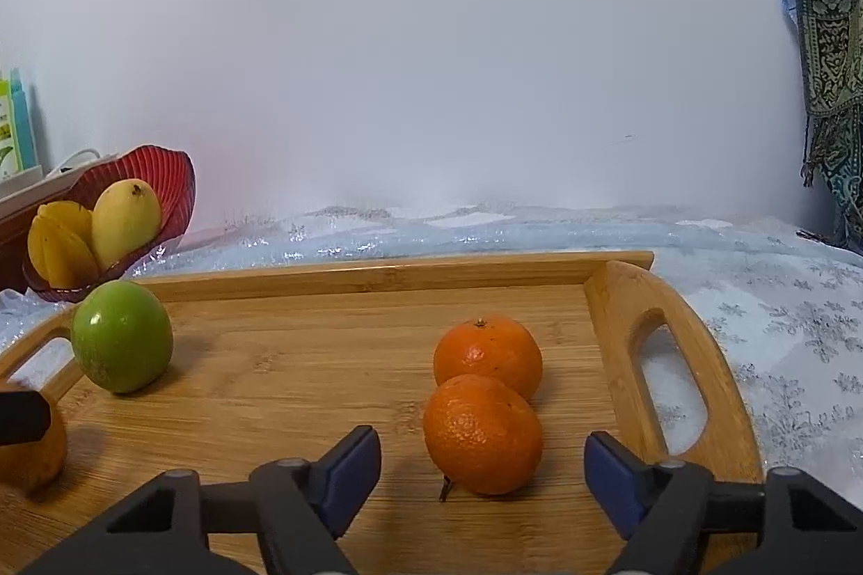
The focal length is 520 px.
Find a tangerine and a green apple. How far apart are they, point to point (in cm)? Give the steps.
Tangerine: pixel (484, 434), depth ≈ 15.4 cm
Green apple: pixel (120, 328), depth ≈ 20.6 cm
Difference across the image ≈ 17.9 cm
Depth difference = 20.6 - 15.4 = 5.2 cm
Straight-line distance = sqrt(difference across the image^2 + depth difference^2) = sqrt(17.9^2 + 5.2^2) = 18.6 cm
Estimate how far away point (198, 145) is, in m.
0.612
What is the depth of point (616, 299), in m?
0.260
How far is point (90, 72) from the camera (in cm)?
55.4
